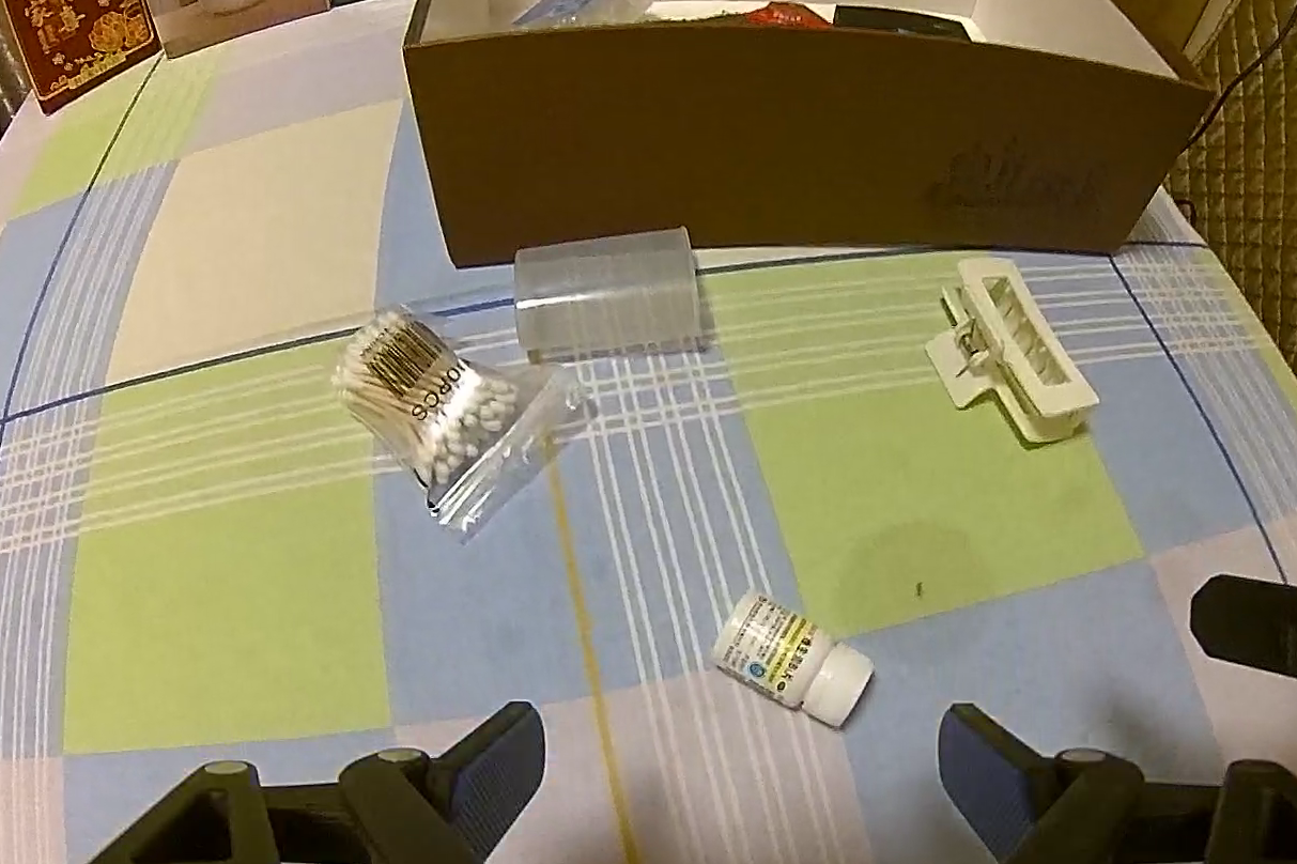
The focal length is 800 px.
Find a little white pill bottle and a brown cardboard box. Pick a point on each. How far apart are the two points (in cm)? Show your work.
Little white pill bottle: pixel (766, 643), depth ≈ 24.2 cm
Brown cardboard box: pixel (1039, 136), depth ≈ 29.9 cm
Difference across the image ≈ 23.7 cm
Depth difference = 29.9 − 24.2 = 5.7 cm
Straight-line distance = √(difference across the image² + depth difference²) = √(23.7² + 5.7²) = 24.4 cm
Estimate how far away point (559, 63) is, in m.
0.242
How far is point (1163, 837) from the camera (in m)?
0.083
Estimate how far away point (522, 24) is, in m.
0.369
